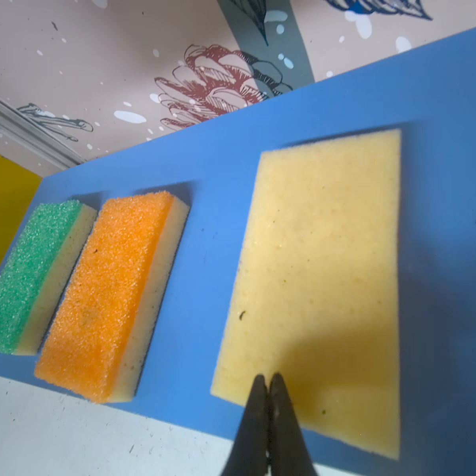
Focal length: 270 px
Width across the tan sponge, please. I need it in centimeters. Just about 7.2 centimeters.
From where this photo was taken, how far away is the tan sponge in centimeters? Depth: 11.5 centimeters.
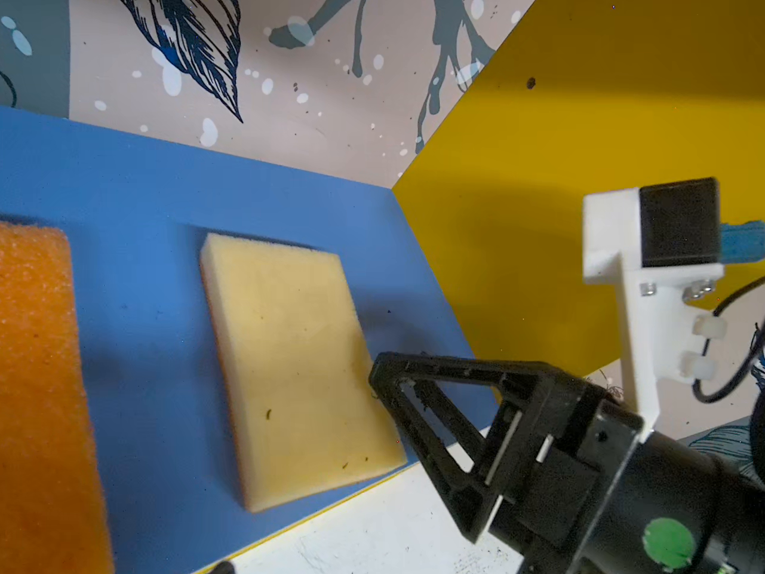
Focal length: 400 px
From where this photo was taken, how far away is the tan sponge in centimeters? Depth: 18.0 centimeters.
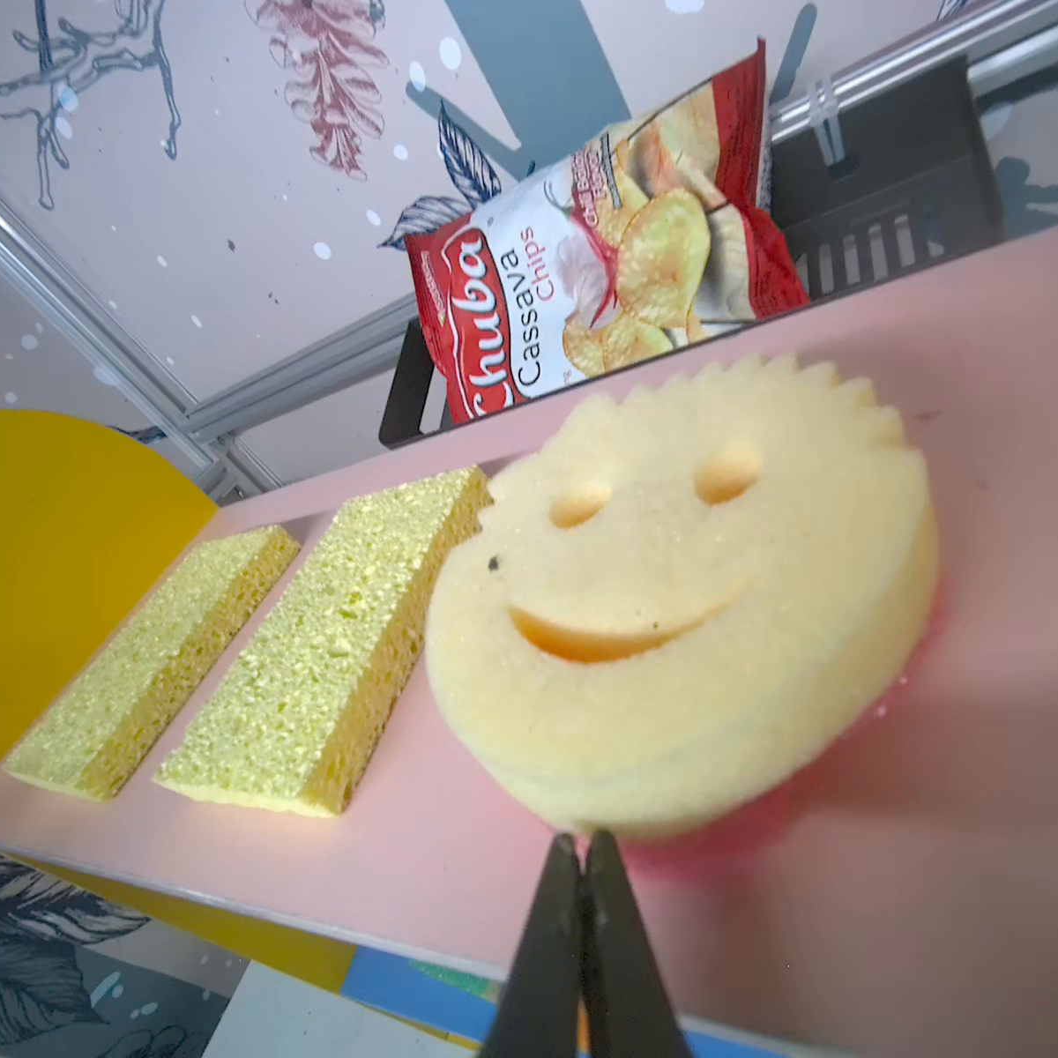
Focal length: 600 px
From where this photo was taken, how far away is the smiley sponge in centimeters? Depth: 9.7 centimeters.
